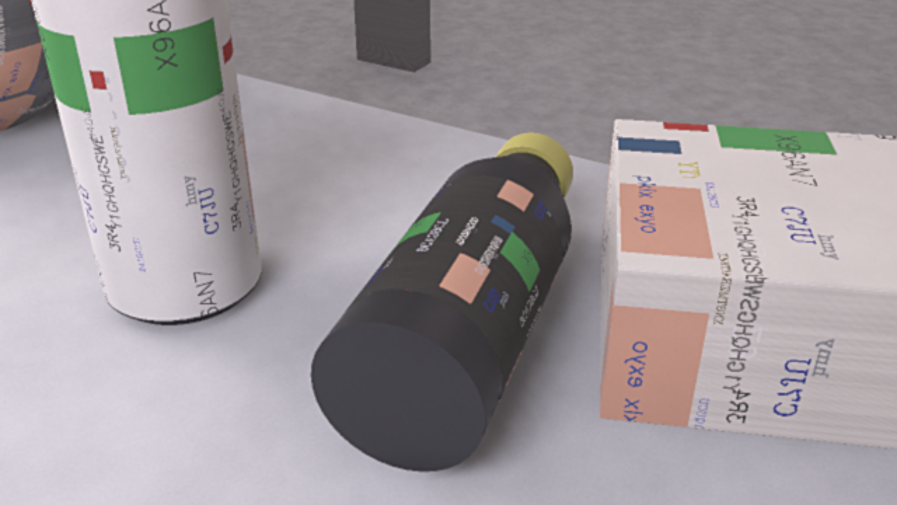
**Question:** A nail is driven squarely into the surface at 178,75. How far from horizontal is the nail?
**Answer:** 0°.

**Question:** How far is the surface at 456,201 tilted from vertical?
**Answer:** 74°.

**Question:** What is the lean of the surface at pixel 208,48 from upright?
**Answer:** 0°.

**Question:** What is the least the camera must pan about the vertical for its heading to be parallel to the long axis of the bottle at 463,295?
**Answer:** 19°.

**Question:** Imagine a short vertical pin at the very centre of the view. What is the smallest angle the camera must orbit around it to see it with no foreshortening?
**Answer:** 32°.

